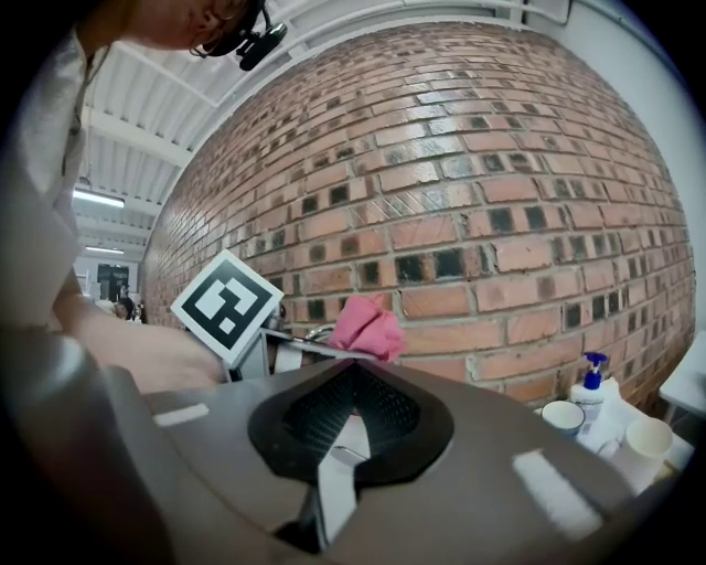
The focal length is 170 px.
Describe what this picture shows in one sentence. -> A fisheye view from a gripper shows a brick wall, a person leaning in at the left beside a black-and-white square marker, a crumpled pink cloth-like item, and a white bottle with a blue pump near two light-coloured cups at the right.
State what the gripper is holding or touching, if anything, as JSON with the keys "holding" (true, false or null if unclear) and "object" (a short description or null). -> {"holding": null, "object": "a crumpled pink cloth-like item is just beyond the gripper's tip, but contact is unclear"}
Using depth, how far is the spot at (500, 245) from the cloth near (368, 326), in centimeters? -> 25.4cm.
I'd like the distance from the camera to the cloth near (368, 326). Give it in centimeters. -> 17.4cm.
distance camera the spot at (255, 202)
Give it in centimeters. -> 45.0cm.
